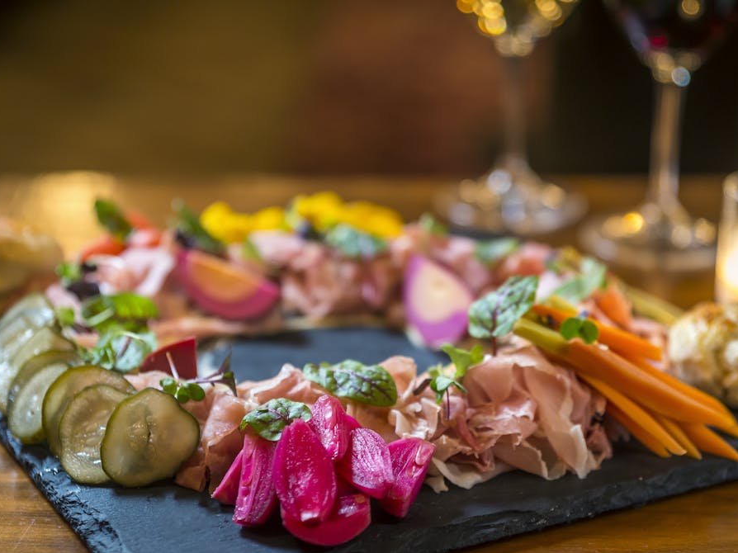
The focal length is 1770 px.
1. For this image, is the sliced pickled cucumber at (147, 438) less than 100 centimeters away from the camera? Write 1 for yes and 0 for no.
1
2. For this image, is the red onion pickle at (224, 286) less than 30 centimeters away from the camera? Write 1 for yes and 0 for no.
0
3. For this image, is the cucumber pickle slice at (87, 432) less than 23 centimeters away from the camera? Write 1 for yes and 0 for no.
0
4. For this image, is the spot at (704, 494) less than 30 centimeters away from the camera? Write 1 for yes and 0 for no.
0
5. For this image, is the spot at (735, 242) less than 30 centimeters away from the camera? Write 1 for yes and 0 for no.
0
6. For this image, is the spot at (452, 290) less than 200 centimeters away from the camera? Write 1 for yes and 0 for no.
1
